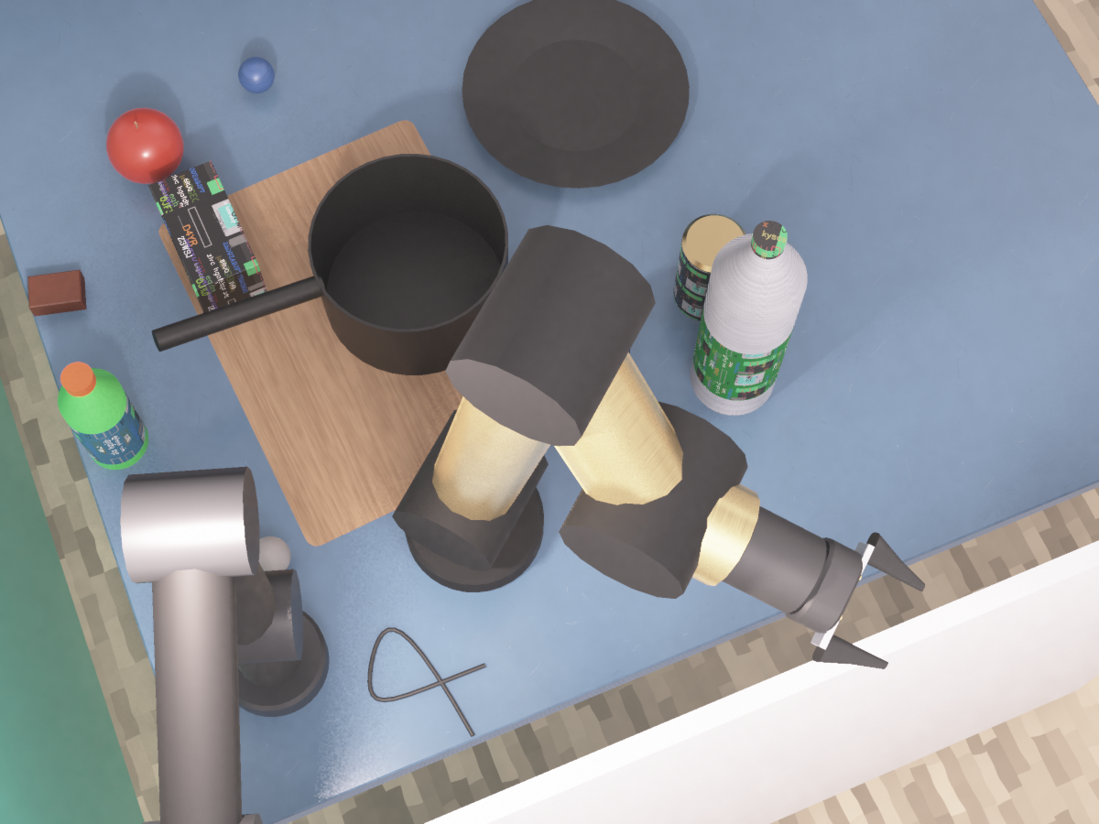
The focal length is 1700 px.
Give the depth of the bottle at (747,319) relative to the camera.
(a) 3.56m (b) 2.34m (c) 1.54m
c
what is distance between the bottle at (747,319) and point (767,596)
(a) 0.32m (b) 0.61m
a
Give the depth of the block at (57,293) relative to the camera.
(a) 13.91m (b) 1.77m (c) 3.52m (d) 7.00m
b
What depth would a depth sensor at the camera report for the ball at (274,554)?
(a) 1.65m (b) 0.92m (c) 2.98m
a
